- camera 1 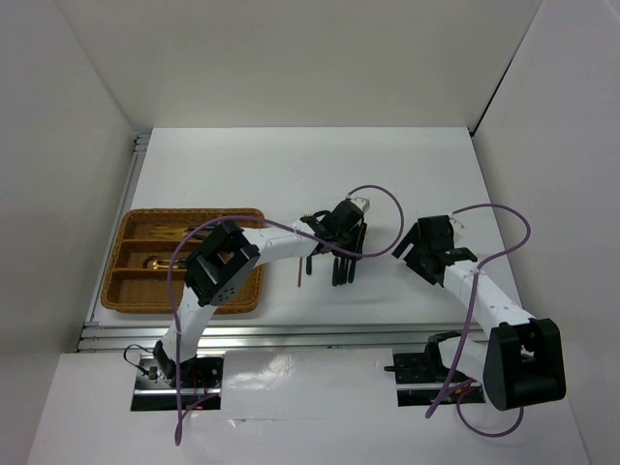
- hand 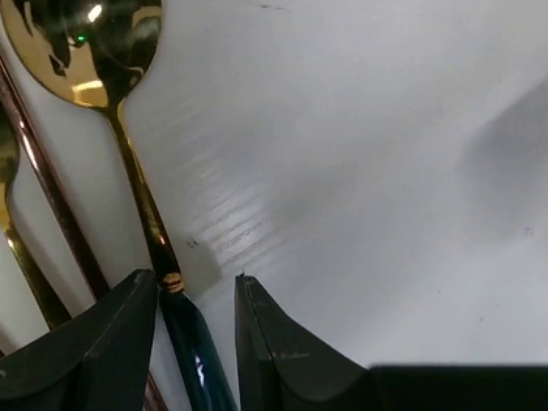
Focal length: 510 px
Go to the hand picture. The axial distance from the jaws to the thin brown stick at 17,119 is 2.0 cm.
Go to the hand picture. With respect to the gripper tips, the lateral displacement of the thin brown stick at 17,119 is 4.3 cm to the left.
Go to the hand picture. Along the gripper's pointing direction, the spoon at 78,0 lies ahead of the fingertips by 3.9 cm.
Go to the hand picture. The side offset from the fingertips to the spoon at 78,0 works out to 2.6 cm to the left.
